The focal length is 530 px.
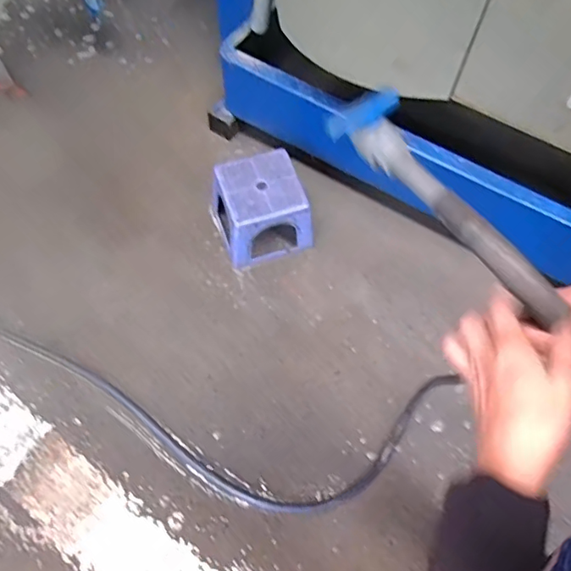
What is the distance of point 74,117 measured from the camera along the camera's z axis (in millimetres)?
1809

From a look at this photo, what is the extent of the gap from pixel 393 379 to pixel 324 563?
48.8 cm

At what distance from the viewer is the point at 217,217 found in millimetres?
1624

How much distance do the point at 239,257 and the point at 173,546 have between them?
73.7cm

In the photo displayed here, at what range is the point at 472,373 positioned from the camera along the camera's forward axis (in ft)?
1.278

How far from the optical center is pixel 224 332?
1458 millimetres

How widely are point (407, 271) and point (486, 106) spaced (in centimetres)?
52.1

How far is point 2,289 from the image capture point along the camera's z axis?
1539 mm

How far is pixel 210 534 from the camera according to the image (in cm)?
124.1

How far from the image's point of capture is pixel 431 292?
154.1 cm

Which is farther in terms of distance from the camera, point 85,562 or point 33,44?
point 33,44

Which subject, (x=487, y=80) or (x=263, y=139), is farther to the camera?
(x=263, y=139)

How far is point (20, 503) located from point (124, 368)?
1.288ft

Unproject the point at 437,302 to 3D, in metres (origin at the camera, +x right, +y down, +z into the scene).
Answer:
(0.441, 0.050, 1.527)

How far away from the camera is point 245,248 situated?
4.752 ft

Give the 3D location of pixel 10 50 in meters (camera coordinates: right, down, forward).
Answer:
(-0.981, -0.839, 1.881)

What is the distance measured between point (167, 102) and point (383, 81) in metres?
0.908

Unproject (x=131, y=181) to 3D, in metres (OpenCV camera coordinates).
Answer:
(-0.502, -0.339, 1.720)

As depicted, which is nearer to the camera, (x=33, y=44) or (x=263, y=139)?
(x=263, y=139)

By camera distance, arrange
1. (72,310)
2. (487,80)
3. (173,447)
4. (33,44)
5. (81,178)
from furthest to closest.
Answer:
(33,44), (81,178), (72,310), (173,447), (487,80)

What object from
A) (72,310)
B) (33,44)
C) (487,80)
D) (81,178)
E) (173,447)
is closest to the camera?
(487,80)

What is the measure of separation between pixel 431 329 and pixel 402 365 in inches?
5.53

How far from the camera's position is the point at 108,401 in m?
1.370
